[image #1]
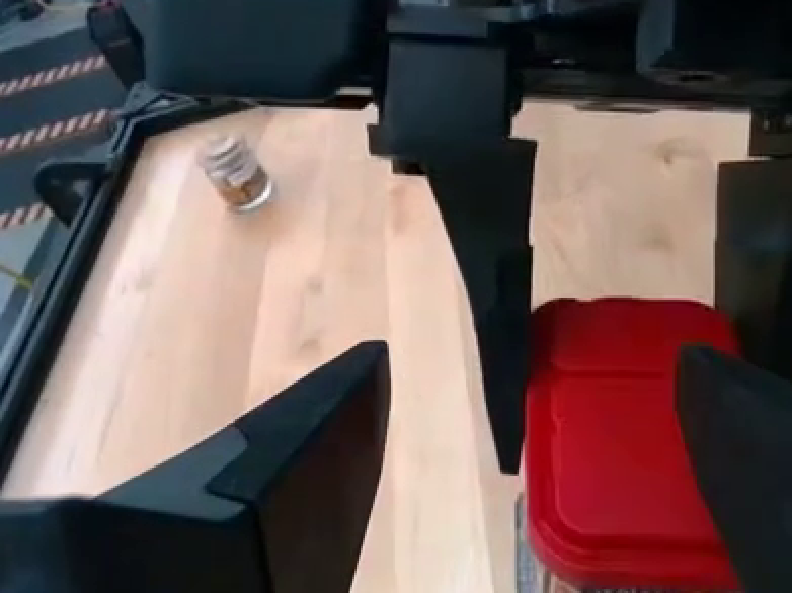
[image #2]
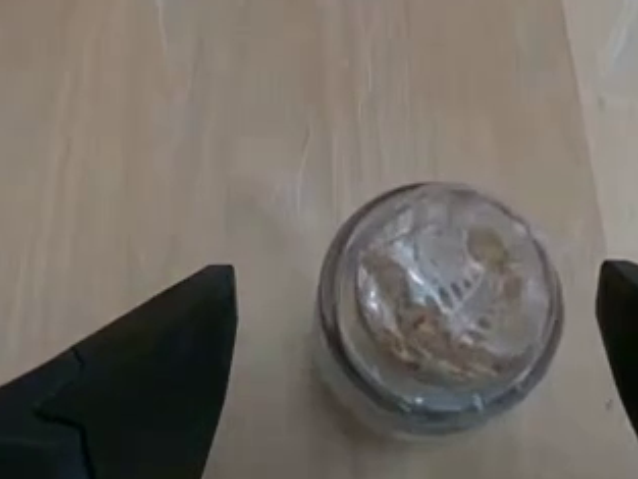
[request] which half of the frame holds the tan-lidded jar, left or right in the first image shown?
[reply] left
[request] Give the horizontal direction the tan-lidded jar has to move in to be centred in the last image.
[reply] left
